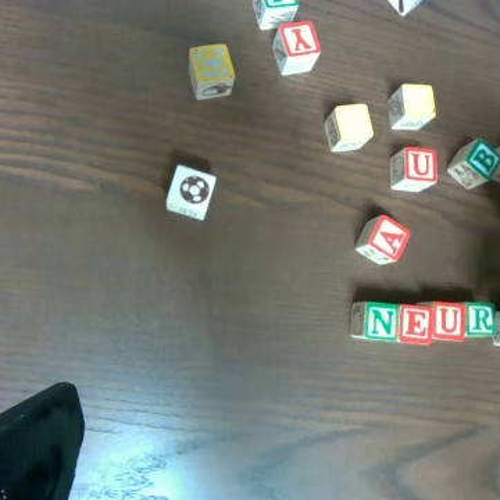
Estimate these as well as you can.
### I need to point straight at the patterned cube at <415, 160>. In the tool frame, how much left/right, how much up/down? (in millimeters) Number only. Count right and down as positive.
(+108, +28)

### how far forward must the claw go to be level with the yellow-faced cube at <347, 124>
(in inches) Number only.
12.3

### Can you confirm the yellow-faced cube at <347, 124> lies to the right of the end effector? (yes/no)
yes

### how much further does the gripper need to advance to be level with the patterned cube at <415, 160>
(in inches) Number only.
12.3

